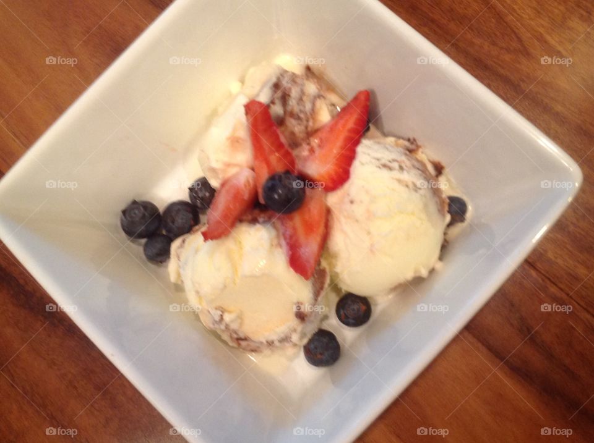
Q1. Measure longest side of the ice cream at x=248, y=288.
(1) 2 inches (2) 4 inches
A1. 1

Q2. Ignore everything else; how wide is the vanilla ice cream scoop at x=385, y=219?
(1) 5 inches (2) 2 inches
A2. 2

Q3. distance camera the vanilla ice cream scoop at x=385, y=219
(1) 5 inches (2) 8 inches
A3. 2

Q4. 0.98 inches of clearance, enough for the blueberry at x=283, y=192?
(1) No (2) Yes
A4. 2

